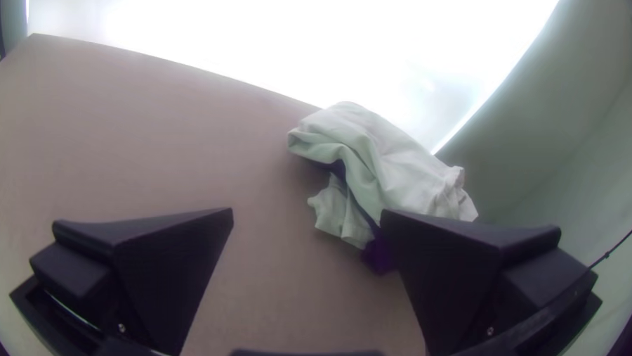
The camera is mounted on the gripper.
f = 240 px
### Of the spot at (209,71) and the spot at (138,212), which is a longer way from the camera?
the spot at (209,71)

### Estimate how far from the lens the spot at (439,69) is. Give it in inches.
22.4 in

### The spot at (111,183) is how far from the camera? Give it in inches.
9.5 in

### What's the distance to the spot at (317,3) from the camera position? Give it in inches.
18.4 in

### I want to know how far the spot at (288,112) is from the spot at (111,183). Give it in inches.
14.0 in

